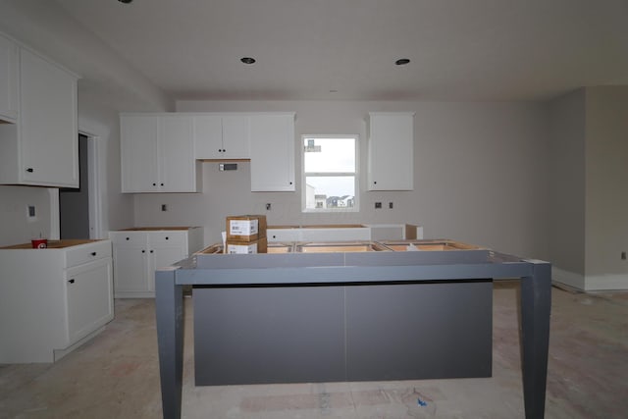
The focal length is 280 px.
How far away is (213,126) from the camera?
149 inches

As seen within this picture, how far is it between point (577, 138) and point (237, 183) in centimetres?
483

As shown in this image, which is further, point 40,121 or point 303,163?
point 303,163

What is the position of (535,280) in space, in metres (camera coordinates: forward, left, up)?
(1.41, -1.10, -0.35)

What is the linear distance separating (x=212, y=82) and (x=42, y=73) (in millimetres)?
1640

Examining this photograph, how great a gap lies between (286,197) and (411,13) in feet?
8.95

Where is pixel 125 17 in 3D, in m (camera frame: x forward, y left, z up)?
(2.24, 1.49, 1.52)

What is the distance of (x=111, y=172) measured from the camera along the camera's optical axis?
3.58 m

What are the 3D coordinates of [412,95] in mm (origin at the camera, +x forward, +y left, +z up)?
(4051, -1412, 1630)

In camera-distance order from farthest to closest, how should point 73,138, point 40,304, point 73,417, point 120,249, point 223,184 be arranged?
1. point 223,184
2. point 120,249
3. point 73,138
4. point 40,304
5. point 73,417

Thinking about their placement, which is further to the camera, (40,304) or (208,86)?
(208,86)

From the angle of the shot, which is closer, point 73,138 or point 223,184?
point 73,138

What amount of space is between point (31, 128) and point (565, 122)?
20.1 feet

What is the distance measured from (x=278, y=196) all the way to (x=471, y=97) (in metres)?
3.20

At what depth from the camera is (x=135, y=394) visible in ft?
5.98

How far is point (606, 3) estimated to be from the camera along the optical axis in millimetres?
2154

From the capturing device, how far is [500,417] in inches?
63.1

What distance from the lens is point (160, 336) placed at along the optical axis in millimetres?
1340

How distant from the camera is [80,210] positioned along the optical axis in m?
3.44

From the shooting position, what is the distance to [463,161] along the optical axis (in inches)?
172

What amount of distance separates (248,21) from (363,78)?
1.63 meters

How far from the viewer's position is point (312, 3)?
212cm

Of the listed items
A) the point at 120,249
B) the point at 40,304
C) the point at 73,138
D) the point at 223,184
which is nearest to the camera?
the point at 40,304
